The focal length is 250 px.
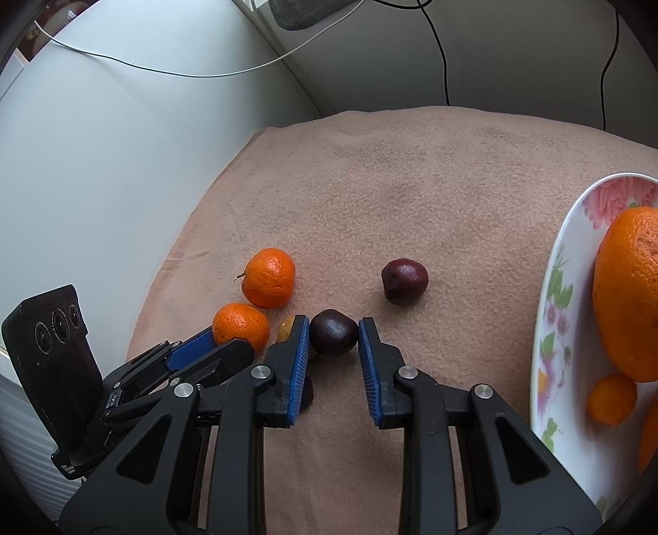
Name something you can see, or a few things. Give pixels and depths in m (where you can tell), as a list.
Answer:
- white floral plate [553, 342]
- dark plum [332, 331]: 0.121 m

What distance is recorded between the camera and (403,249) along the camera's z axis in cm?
14.5

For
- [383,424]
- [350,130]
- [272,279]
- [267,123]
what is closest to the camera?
[383,424]

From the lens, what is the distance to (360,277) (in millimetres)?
152

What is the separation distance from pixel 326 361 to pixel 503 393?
0.10 metres

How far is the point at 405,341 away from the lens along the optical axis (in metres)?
0.12

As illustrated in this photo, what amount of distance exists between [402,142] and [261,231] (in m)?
0.14

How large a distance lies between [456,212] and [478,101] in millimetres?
256

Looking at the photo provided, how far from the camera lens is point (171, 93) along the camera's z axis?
23.1 cm

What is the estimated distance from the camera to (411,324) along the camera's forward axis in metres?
0.12

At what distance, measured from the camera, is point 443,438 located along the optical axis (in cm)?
4.7

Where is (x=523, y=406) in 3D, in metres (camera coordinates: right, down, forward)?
(0.087, 0.066, 0.074)

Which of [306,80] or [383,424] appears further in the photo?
[306,80]

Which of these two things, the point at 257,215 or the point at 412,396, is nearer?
the point at 412,396

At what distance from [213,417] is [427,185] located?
6.73 inches

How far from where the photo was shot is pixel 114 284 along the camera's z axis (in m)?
0.23

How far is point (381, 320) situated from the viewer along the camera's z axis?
13.3 centimetres

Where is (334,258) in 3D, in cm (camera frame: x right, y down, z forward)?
(0.3, -0.1, 16.9)
